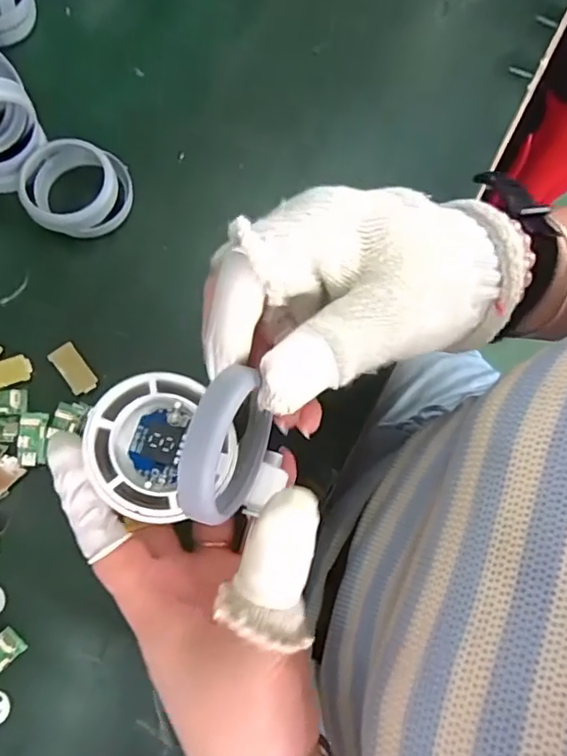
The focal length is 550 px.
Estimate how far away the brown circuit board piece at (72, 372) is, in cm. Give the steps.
Endpoints: (57, 347), (89, 392)
True size ≈ 3.3 cm
Size in the image = √((89 - 57)² + (392 - 347)²) = 55 px
Distance = focal length × true size / size in the image = 550 × 3.3 / 55 = 33.0 cm
